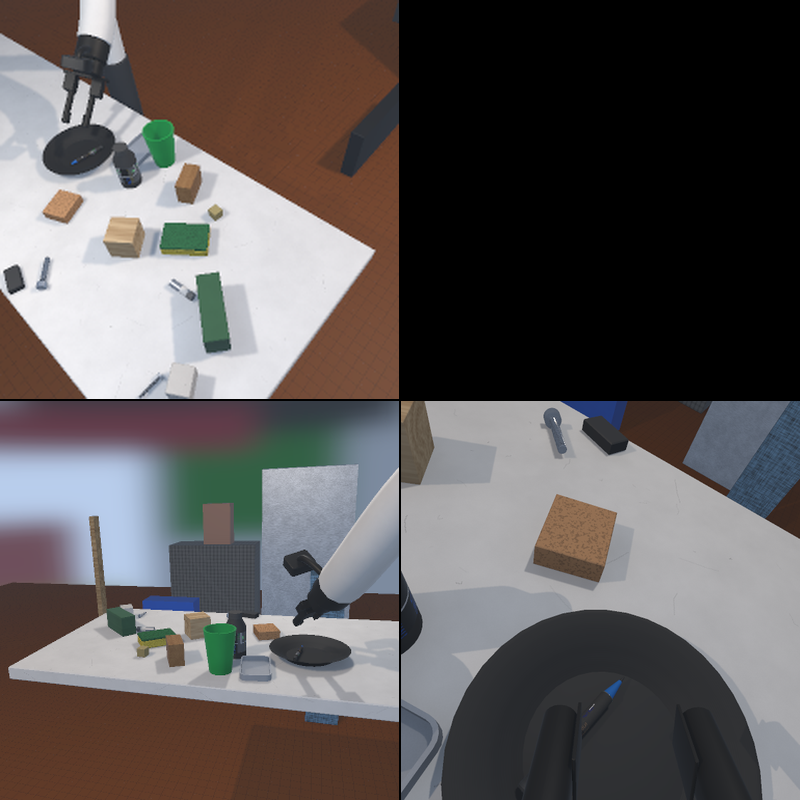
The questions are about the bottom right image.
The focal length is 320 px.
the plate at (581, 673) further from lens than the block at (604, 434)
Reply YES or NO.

NO.

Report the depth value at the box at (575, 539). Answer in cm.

Approx. 25.6 centimeters.

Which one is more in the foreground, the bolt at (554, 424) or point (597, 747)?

Point (597, 747).

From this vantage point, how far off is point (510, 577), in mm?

Approx. 250 millimeters.

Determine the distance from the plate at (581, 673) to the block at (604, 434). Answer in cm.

Approx. 27.6 centimeters.

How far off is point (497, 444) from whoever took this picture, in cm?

Approx. 33.3 centimeters.

